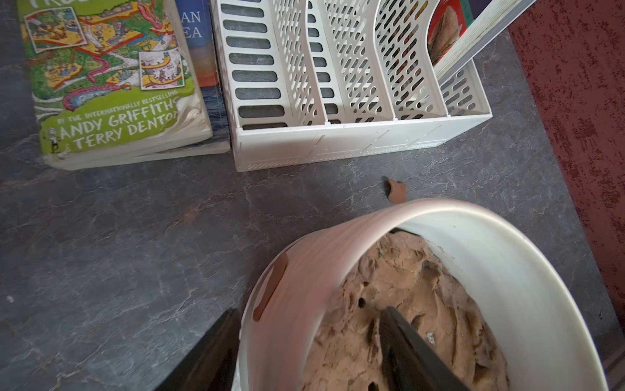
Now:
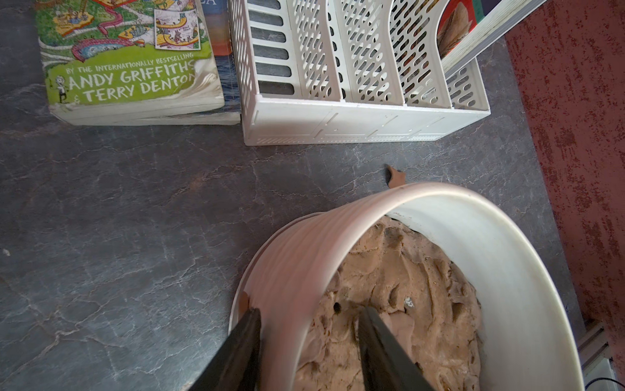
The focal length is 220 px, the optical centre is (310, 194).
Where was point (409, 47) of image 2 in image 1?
[400, 55]
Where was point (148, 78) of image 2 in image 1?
[134, 119]
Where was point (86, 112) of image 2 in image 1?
[78, 158]
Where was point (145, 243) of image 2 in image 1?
[141, 279]
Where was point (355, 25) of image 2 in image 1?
[343, 38]
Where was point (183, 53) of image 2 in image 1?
[167, 92]
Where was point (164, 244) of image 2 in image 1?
[159, 279]
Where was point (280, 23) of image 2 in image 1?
[268, 46]
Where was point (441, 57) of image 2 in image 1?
[434, 63]
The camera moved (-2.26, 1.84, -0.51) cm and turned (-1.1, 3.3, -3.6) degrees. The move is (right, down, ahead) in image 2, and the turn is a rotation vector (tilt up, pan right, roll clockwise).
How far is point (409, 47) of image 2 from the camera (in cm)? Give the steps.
Match in image 1: (400, 55)
Lens distortion: small, but non-square pixels can throw off triangulation
Depth by eye ≈ 32.1 cm
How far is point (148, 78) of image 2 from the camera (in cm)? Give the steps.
Match in image 1: (134, 119)
Lens distortion: small, but non-square pixels can throw off triangulation
Depth by eye ≈ 19.2 cm
